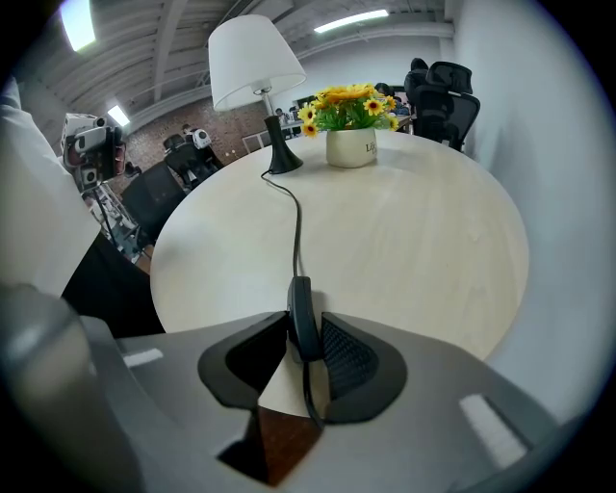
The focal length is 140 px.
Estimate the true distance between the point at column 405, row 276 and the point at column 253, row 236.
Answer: 18.1 centimetres or so.
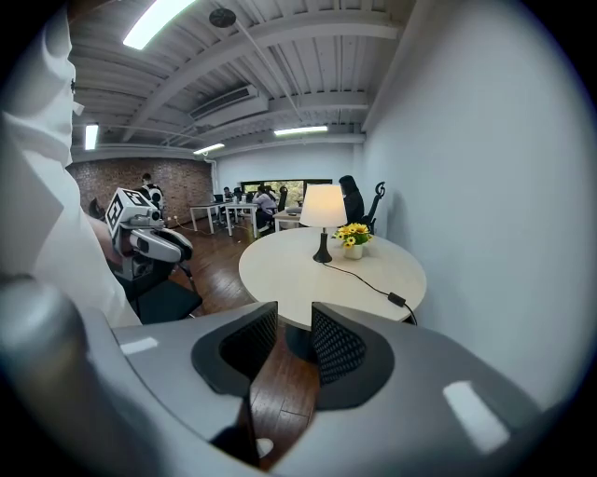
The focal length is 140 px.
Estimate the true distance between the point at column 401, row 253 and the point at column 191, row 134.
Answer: 454.2 centimetres or so.
